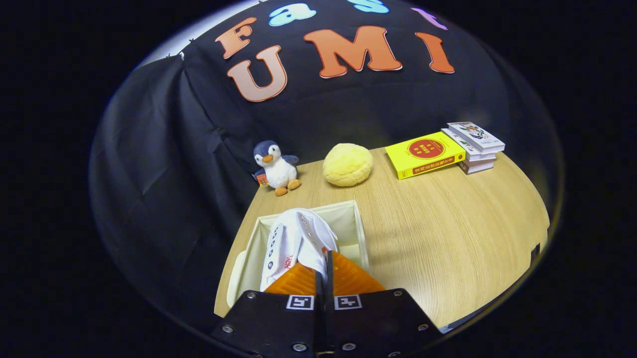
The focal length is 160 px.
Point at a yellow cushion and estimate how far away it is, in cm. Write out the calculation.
Location: (348, 163)
Edges: (323, 164), (372, 164)
Size in pixels = 372 − 323 = 49 px
Actual size ≈ 15.1 cm
Distance from the camera = focal length × actual size / size in pixels = 160 × 15.1 / 49 = 49.3 cm
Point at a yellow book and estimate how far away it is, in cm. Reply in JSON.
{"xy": [430, 152], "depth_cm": 44.6}
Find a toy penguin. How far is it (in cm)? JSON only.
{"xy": [275, 163], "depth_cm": 55.1}
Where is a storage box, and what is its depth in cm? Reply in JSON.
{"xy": [339, 214], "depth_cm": 25.3}
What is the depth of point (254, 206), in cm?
58.4
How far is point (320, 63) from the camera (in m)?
0.476
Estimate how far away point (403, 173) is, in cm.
45.6
